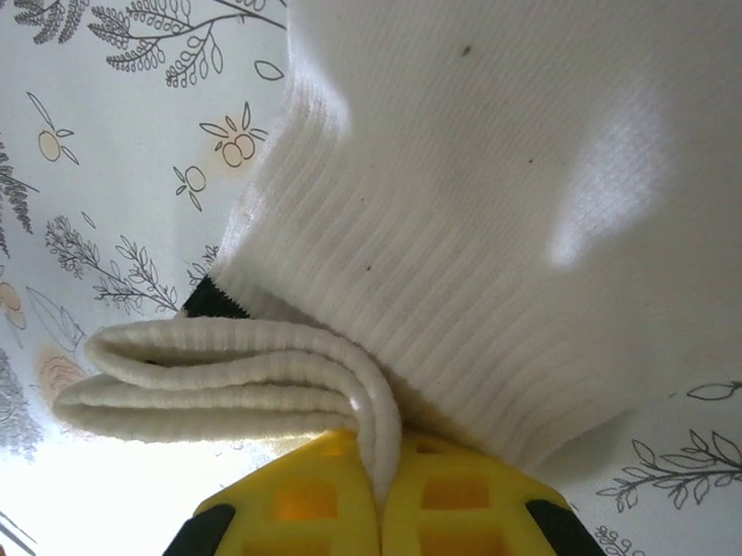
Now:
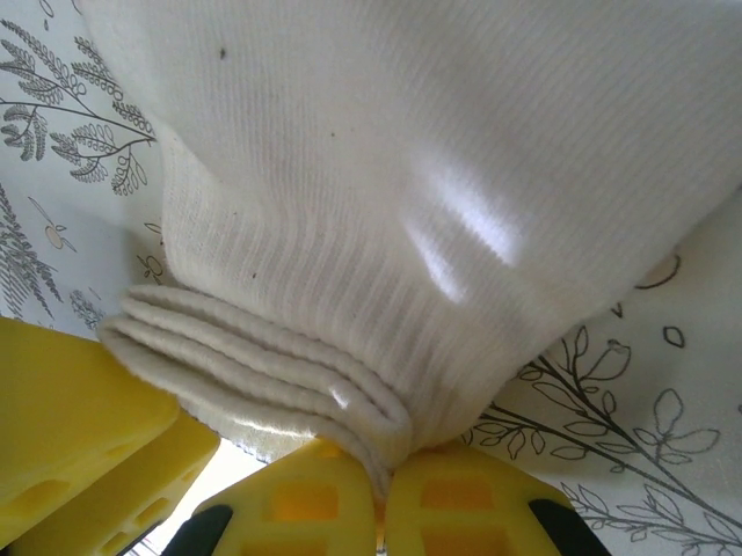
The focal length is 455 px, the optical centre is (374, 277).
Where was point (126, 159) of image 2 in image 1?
[201, 40]
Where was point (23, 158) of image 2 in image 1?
[38, 39]
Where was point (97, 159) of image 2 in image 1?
[156, 40]
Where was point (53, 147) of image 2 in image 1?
[92, 25]
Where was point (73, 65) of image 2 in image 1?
out of view
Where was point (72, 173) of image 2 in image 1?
[110, 59]
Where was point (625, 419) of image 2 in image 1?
out of view
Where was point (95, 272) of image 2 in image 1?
[99, 192]
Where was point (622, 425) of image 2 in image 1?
out of view
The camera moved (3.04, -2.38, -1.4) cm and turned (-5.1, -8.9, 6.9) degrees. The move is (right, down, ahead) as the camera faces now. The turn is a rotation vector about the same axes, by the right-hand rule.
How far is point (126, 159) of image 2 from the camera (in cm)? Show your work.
In image 1: (201, 40)
Lens distortion: small
Without the rotation = (201, 40) rotated by (5.1, 8.9, -6.9) degrees = (243, 19)
Disparity in y = 19 − 159 = -140 px
Pixels from centre = 19 − 277 = -258 px
Depth = (focal length × move down − pixels from centre × move ahead) / disparity = (455 × (-2.38) − (-258) × (-1.4)) / (-140) = (-1082.9 − 361.2) / (-140) = -1444.1 / (-140) = 10.3 cm
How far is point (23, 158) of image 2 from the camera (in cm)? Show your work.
In image 1: (38, 39)
Lens distortion: small
Without the rotation = (38, 39) rotated by (5.1, 8.9, -6.9) degrees = (99, 49)
Disparity in y = 49 − 158 = -109 px
Pixels from centre = 49 − 277 = -228 px
Depth = (focal length × move down − pixels from centre × move ahead) / disparity = (455 × (-2.38) − (-228) × (-1.4)) / (-109) = (-1082.9 − 319.2) / (-109) = -1402.1 / (-109) = 12.9 cm
